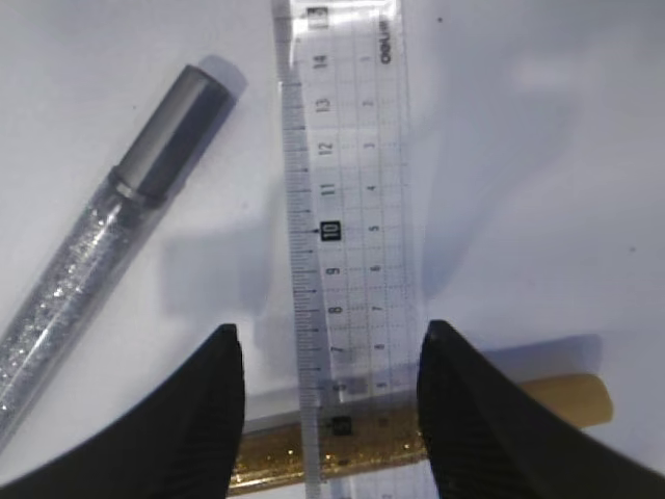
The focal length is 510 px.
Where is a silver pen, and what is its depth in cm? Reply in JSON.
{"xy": [105, 251], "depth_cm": 11.9}
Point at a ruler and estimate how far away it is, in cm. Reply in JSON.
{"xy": [348, 208], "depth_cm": 13.0}
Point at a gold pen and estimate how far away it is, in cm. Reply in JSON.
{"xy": [390, 441], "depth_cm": 13.3}
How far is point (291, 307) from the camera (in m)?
0.136
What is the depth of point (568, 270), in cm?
13.5
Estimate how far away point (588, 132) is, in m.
0.127
